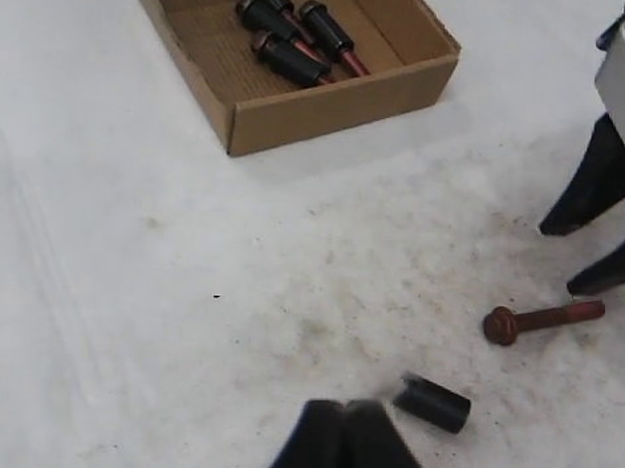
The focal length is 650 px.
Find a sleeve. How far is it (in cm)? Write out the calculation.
Pixel: (433, 405)
Opposite edges: (402, 388), (466, 419)
Apparent size = √((466 − 402)² + (419 − 388)²) = 71 px
Actual size ≈ 3.2 cm
Distance = focal length × actual size ÷ apparent size = 650 × 3.2 ÷ 71 = 29.3 cm
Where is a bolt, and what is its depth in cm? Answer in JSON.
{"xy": [540, 320], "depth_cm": 34.5}
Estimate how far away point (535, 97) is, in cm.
46.3
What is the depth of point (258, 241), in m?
0.351
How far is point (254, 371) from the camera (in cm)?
31.0
